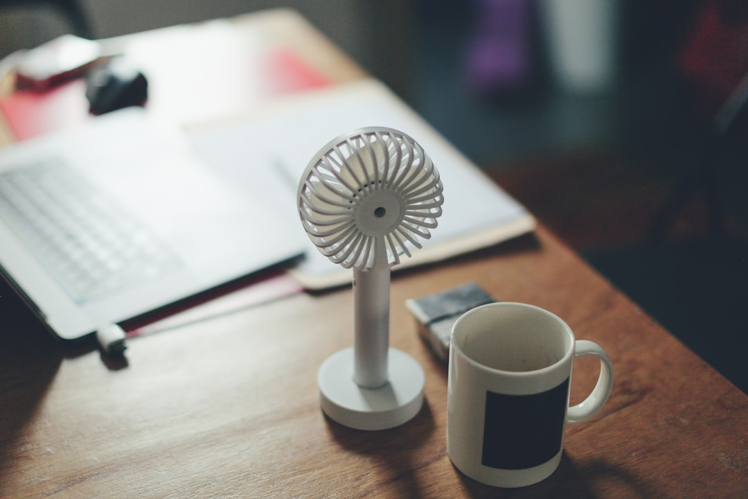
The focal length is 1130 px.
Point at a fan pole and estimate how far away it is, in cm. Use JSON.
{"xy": [371, 326], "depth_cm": 79.2}
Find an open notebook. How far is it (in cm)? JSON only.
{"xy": [330, 121], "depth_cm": 126.7}
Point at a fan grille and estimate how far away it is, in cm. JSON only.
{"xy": [370, 197], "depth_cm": 72.2}
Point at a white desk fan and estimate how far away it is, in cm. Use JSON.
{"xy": [370, 239], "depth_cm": 74.0}
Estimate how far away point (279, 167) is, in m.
1.164
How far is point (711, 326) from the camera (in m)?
1.154
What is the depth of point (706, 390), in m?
0.829
